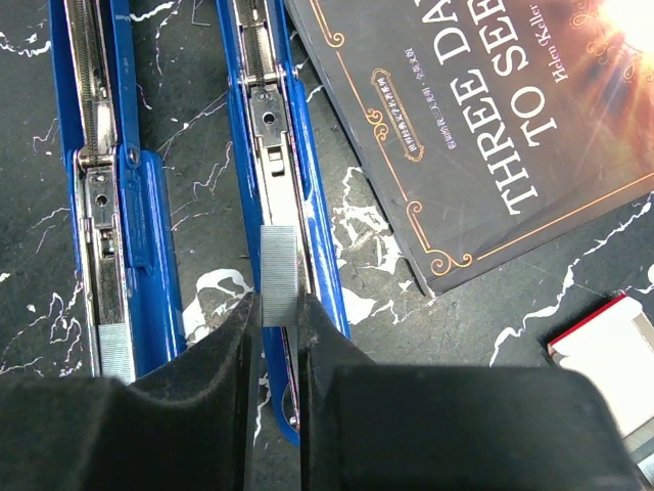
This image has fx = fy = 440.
[request] Estimate the real-world distance between the small red-and-white box at x=625, y=363 and the short grey staple strip at x=113, y=353. [m]
[reply] Measured point to point, the small red-and-white box at x=625, y=363 and the short grey staple strip at x=113, y=353 are 0.205 m apart.
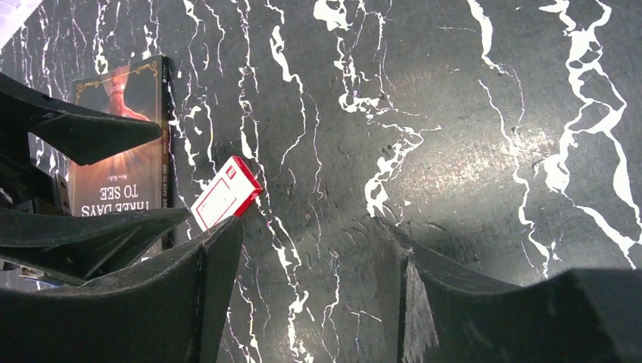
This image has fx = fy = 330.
[request] Estimate the real-world distance between the book at x=121, y=180 and the box at x=226, y=193. [m]
[reply] Measured point to point, the book at x=121, y=180 and the box at x=226, y=193 are 0.155 m apart.
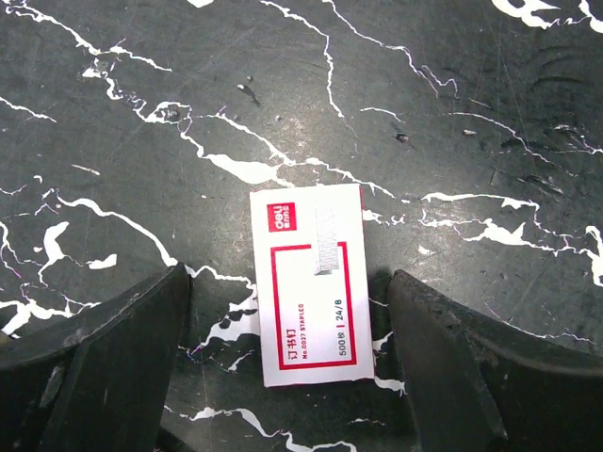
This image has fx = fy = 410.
[request] Estimate the real-world distance between the point at x=185, y=131 and the red-and-white staple box at x=315, y=330. [m]
[reply] Measured point to point, the point at x=185, y=131 and the red-and-white staple box at x=315, y=330 are 0.088 m apart.
